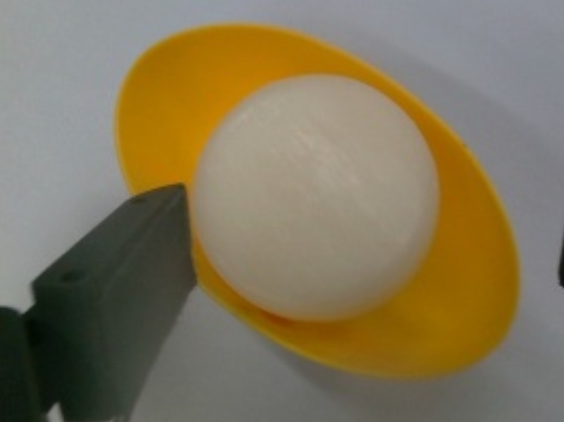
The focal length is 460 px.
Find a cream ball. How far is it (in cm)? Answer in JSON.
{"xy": [314, 187], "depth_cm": 11.9}
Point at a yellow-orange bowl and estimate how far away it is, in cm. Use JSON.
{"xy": [439, 325], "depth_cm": 12.4}
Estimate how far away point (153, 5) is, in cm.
21.4
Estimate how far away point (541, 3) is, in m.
0.192
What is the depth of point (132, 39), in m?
0.211
